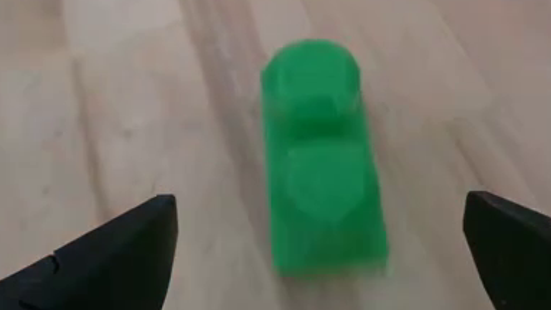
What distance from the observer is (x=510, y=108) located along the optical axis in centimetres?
16.1

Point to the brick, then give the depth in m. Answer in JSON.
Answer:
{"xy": [317, 171], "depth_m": 0.125}

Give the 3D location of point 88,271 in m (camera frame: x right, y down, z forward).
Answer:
(-0.028, 0.017, 0.070)

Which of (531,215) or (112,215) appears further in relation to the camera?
(112,215)

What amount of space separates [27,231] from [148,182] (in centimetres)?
4.3

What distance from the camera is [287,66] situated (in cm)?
13.9

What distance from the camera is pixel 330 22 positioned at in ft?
0.594

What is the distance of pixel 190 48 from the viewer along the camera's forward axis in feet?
0.596

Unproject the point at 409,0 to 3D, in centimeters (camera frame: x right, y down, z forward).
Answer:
(5.3, -6.2, 18.2)

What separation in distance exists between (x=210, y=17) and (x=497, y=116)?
11.5 centimetres

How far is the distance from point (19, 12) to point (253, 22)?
0.339ft

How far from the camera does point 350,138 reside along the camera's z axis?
136 millimetres

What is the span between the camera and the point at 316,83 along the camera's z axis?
135 millimetres

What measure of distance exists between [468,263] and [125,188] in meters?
0.113

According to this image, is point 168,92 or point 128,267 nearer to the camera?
point 128,267

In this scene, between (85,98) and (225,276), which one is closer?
(225,276)

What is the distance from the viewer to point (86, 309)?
0.224 feet

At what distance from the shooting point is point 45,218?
15.9 cm
